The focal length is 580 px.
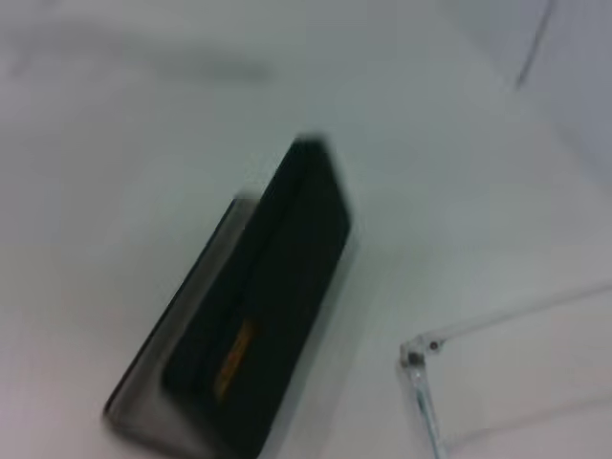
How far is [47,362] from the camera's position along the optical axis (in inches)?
12.37

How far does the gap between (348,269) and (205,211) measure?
10.3 centimetres

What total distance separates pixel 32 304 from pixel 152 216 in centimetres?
8.8

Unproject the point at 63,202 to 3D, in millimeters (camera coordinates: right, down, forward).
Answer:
(-162, -19, 380)

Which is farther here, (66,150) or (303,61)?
(303,61)

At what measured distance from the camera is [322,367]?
0.324 metres

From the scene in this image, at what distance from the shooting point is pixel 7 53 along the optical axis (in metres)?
0.489

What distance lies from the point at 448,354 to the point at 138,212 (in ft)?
0.701

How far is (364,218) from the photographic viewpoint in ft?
1.290

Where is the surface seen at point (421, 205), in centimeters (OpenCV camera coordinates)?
(7.5, -1.8, 40.0)

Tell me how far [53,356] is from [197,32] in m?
0.327

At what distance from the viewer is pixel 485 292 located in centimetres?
36.0

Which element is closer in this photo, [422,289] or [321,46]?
[422,289]

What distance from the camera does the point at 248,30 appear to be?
0.530m

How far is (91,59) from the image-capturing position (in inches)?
19.33

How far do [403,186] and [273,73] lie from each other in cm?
16.2

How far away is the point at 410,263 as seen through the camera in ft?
1.218

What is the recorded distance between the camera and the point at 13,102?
43.5 cm

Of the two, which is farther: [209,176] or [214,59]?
[214,59]

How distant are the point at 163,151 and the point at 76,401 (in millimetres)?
185

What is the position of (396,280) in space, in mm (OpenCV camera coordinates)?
(53, 31, 364)
